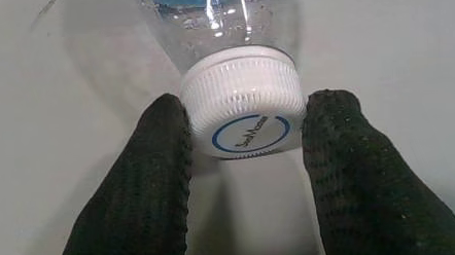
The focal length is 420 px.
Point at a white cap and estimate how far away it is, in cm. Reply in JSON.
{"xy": [240, 94], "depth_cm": 9.0}
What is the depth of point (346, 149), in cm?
7.5
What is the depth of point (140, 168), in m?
0.071
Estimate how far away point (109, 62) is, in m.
0.152
